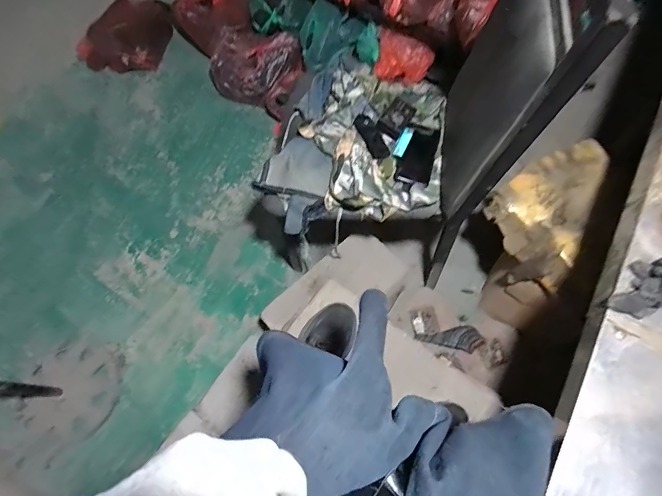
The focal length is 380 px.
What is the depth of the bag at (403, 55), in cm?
131.8
